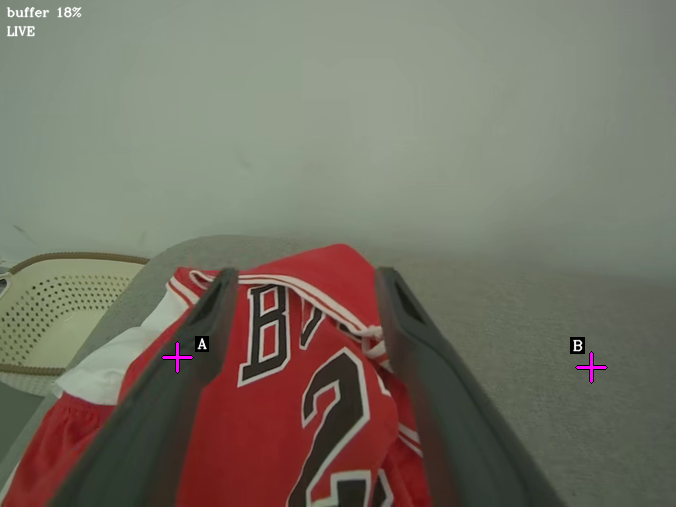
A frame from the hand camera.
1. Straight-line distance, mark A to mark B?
about 288 millimetres
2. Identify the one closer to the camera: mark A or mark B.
mark A
